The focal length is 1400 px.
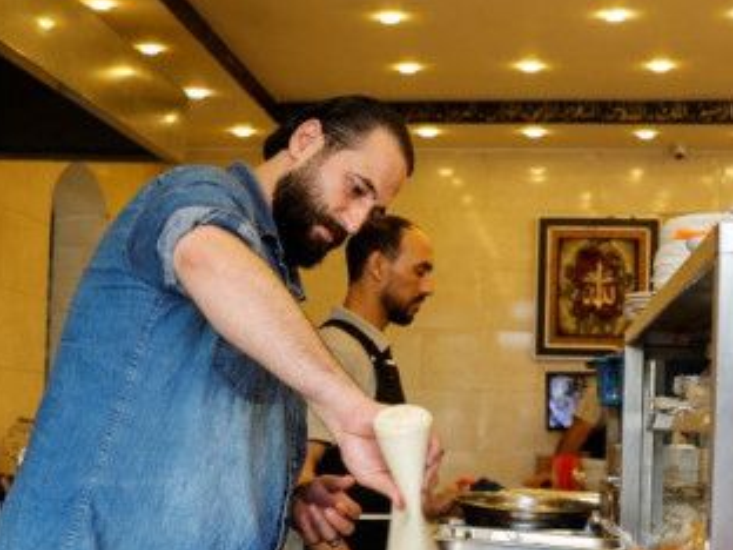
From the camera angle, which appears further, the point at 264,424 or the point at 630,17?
the point at 630,17

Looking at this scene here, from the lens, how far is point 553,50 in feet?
22.5

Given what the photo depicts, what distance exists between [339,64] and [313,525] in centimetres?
496

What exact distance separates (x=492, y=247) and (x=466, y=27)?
7.77 ft

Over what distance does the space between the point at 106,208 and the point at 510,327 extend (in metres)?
2.61

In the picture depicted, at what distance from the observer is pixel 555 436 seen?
27.7ft

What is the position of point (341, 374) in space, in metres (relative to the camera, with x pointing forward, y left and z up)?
(1.79, 0.03, -0.13)

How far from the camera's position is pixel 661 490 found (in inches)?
142

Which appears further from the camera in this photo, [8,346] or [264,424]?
[8,346]

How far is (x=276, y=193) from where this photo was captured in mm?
2445

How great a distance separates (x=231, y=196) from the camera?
2136mm

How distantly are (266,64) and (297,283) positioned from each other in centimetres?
490

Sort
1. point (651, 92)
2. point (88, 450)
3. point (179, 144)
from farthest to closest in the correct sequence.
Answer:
point (651, 92) → point (179, 144) → point (88, 450)

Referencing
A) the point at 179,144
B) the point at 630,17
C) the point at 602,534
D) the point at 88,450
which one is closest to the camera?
the point at 88,450

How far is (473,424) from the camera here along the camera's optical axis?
8547 millimetres

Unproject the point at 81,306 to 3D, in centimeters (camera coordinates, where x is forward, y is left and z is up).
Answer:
(215, 43, -5)

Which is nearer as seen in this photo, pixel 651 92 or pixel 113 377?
pixel 113 377

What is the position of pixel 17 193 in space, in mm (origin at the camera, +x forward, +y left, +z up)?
(5919, 1439, 328)

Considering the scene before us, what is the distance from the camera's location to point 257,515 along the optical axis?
2.13 metres

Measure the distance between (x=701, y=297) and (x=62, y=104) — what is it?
2696 mm

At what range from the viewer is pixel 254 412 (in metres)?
2.17

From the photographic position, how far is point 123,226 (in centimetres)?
217

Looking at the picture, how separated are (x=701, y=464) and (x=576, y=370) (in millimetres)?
5464
